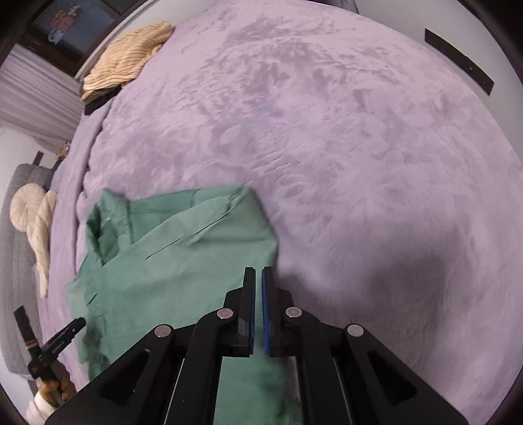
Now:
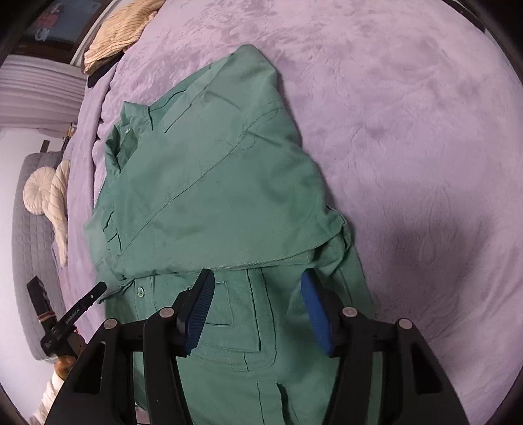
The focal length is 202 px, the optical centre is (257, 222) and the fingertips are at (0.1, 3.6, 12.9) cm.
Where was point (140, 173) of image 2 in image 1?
[122, 286]
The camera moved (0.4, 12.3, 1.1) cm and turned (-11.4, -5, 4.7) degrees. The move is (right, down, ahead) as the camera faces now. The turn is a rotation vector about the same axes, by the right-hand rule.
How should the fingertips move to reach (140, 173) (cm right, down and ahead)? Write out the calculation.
Same point in image 1: (122, 286)
Lens distortion: too large to triangulate
Depth ~ 23.4 cm
Right of the camera ~ -15.8 cm
Down from the camera ~ -6.7 cm
Offset = (right, down, depth) - fingertips = (-15.8, -6.7, 23.4) - (0.1, 3.6, 12.9) = (-15.9, -10.3, 10.5) cm
If I closed now, would that point be between the fingertips? no
